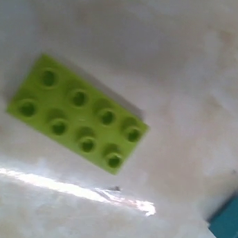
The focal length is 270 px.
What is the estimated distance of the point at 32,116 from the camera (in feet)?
0.387

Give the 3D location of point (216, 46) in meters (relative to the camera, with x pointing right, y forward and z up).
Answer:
(0.052, 0.148, 0.039)

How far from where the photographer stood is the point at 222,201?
178 mm

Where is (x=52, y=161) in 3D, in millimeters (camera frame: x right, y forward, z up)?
(-35, 141, -22)

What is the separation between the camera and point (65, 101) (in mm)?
124

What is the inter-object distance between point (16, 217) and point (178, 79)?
11.4 cm

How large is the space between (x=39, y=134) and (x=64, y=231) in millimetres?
60

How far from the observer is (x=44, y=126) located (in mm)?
124

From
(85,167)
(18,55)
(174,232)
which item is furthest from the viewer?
(174,232)

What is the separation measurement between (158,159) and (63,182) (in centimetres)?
5.5

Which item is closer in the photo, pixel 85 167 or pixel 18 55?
pixel 18 55

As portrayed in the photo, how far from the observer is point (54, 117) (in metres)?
0.123

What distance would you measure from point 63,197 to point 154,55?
0.090 meters

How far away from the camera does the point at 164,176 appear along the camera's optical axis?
0.530 ft

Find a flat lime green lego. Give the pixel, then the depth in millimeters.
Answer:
(78, 112), 127 millimeters

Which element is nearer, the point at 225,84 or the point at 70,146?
the point at 70,146

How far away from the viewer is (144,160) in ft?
0.508

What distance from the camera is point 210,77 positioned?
0.152 m
